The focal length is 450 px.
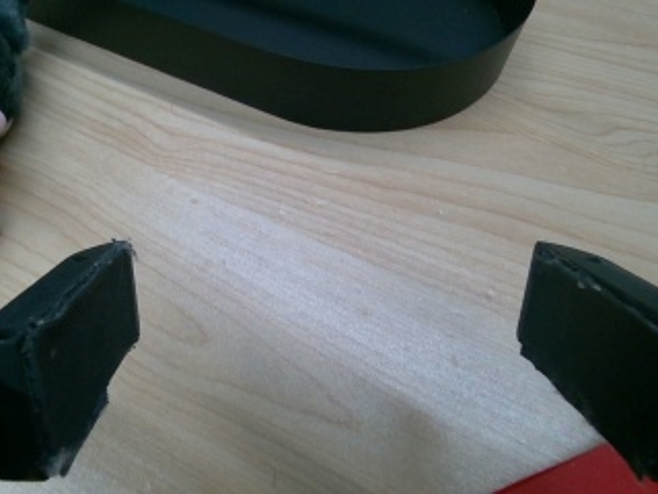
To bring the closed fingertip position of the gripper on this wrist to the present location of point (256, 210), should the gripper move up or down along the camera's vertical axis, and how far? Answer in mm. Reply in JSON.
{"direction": "up", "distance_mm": 21}

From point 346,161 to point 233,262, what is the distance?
0.061m

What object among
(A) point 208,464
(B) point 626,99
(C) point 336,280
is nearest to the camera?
(A) point 208,464

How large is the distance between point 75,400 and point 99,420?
0.056 m

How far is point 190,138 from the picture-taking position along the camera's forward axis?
0.570 feet

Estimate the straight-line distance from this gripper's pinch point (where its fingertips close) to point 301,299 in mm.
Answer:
30

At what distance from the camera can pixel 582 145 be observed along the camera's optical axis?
0.189 meters

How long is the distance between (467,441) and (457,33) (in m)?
0.185

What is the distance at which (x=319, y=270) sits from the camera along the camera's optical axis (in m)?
0.147

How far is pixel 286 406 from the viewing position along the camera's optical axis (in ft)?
0.403

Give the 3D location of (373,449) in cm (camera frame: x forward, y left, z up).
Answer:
(11.9, -1.1, -5.4)

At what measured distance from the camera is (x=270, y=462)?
11.5 cm

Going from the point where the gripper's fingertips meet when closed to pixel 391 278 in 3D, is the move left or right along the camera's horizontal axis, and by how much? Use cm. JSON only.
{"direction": "right", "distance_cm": 2.1}

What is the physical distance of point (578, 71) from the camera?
216 mm

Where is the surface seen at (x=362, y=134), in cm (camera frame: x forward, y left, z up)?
(18.2, -1.3, 4.5)

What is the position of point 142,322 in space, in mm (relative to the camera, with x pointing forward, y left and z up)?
(131, 57, -23)

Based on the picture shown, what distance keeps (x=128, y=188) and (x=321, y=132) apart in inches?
3.08

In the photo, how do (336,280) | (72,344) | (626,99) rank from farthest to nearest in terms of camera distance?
(626,99)
(336,280)
(72,344)

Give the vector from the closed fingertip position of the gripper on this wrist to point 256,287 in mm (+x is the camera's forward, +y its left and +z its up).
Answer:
(29, 23, -4)

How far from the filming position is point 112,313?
8.2cm

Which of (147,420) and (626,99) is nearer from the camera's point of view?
(147,420)

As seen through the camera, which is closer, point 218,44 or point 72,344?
point 72,344

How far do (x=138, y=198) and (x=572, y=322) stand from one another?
137 mm

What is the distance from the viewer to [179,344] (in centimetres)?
12.9

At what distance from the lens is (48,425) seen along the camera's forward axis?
0.061 meters

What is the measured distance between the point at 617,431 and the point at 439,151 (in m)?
0.125

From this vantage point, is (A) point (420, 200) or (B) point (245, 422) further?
(A) point (420, 200)
